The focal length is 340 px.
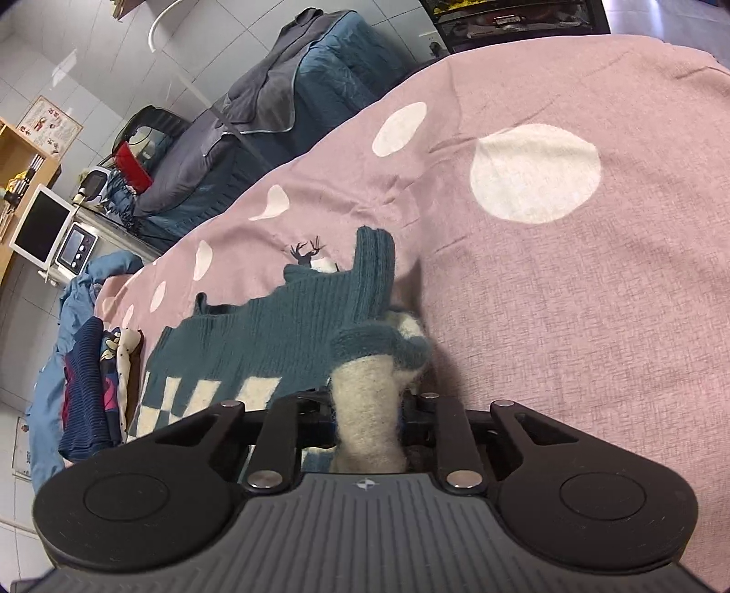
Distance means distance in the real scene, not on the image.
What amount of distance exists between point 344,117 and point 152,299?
26.40 inches

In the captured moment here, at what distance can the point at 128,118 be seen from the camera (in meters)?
1.94

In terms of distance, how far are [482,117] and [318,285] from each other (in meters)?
0.16

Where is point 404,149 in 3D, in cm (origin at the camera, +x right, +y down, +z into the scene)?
(3.2, -12.7, 27.7)

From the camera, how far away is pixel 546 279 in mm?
123

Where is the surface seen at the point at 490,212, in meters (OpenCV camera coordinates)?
(0.060, -0.040, 0.155)

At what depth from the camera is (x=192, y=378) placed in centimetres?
32.4

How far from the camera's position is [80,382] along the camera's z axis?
1.450 feet

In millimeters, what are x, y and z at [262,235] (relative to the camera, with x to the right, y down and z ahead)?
(-126, -71, 390)

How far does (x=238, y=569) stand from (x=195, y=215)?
5.089 ft

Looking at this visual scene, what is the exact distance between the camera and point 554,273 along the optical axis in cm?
12.2

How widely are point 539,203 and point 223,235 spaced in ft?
1.51

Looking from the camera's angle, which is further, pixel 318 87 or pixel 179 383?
pixel 318 87

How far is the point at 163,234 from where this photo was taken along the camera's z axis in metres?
1.65

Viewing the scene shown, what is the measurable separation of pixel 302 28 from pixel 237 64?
742 mm

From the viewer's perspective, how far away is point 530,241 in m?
0.13

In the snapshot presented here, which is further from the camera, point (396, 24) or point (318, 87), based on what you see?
point (396, 24)

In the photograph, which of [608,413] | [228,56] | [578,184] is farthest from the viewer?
[228,56]

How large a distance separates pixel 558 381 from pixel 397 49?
1.30 metres

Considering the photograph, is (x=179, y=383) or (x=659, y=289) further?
(x=179, y=383)

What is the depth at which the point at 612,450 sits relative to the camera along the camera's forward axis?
2.19 inches

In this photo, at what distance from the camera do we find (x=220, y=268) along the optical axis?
0.46 m

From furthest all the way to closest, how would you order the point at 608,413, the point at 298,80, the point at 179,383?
the point at 298,80, the point at 179,383, the point at 608,413
